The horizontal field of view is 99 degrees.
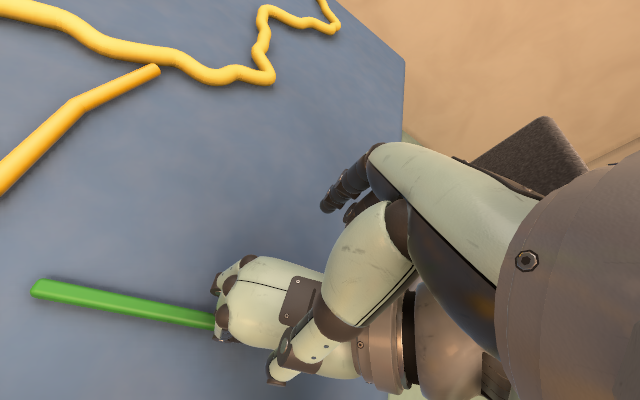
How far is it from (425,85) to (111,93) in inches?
89.14

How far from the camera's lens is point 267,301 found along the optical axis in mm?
181

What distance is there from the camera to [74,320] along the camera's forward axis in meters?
0.204

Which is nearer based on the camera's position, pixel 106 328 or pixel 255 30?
pixel 106 328

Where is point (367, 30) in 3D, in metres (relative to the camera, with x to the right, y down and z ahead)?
(0.172, -0.615, 0.991)

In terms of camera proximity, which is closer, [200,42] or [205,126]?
[205,126]

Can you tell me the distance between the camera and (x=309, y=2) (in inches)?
32.29

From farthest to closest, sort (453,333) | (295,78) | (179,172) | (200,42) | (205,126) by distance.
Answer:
1. (295,78)
2. (200,42)
3. (205,126)
4. (179,172)
5. (453,333)

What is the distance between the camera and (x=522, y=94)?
79.93 inches

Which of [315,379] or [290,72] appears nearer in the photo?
[315,379]

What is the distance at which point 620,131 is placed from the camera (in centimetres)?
204.9

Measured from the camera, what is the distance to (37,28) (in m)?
0.309

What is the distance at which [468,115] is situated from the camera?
222.7 cm

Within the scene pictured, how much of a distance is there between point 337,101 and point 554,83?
86.30 inches

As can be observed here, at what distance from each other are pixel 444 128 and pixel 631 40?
1.142m

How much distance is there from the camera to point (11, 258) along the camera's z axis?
203 mm

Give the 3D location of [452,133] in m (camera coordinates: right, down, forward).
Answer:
(1.148, -0.576, 2.364)

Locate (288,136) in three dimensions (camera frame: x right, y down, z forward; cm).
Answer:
(-5.2, -10.4, 44.7)

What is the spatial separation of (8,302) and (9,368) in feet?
0.143

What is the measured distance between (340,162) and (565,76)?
7.603ft

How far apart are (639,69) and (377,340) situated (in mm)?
2769

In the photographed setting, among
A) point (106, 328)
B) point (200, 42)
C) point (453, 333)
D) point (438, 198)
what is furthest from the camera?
point (200, 42)

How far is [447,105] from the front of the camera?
7.254 feet
